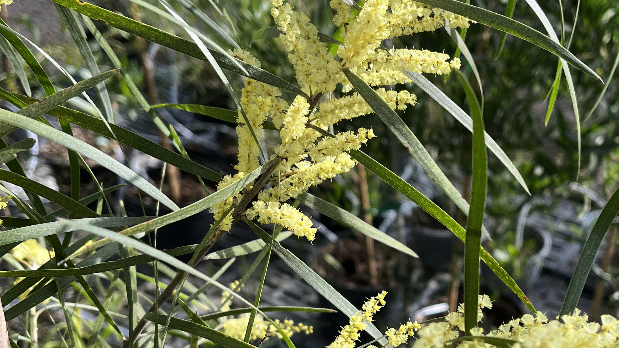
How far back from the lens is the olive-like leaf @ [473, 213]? 36.3 centimetres
